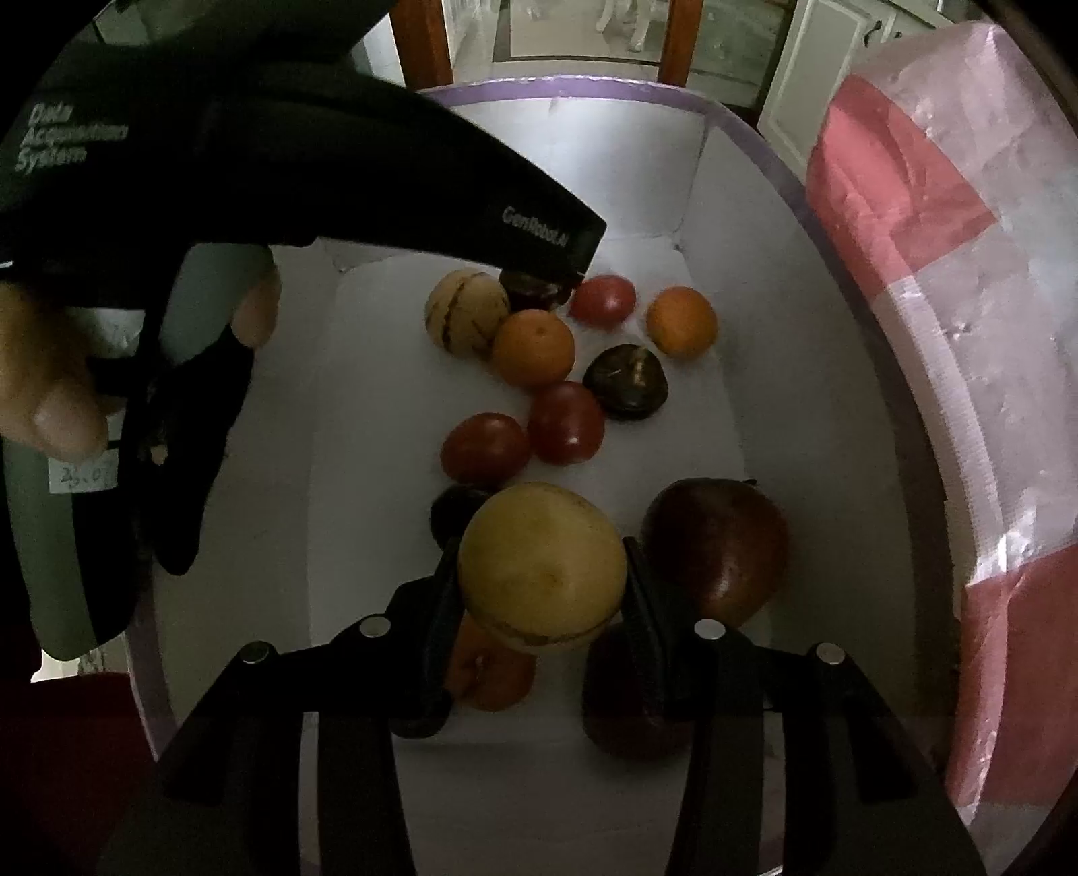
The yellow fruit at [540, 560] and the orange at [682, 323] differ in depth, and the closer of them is the yellow fruit.
